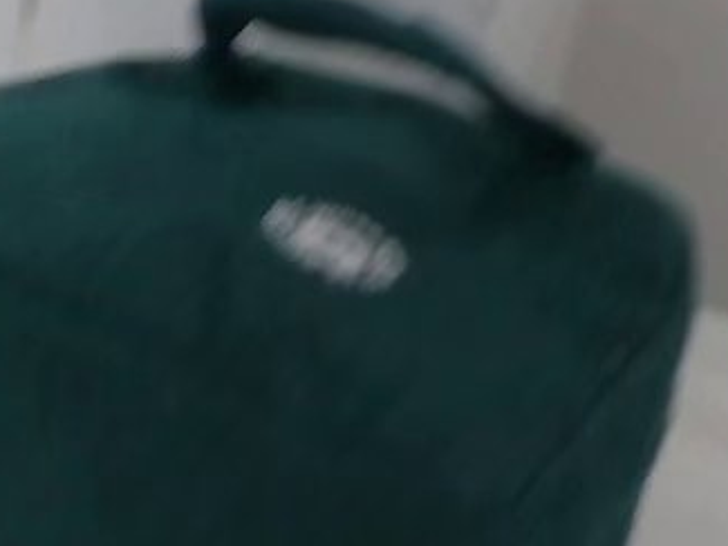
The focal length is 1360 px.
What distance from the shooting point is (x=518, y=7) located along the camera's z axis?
1470 mm

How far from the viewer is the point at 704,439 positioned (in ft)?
2.10

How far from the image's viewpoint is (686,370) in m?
0.74

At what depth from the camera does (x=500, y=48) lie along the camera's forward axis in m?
1.46

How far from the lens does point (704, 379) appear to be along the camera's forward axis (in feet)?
2.41
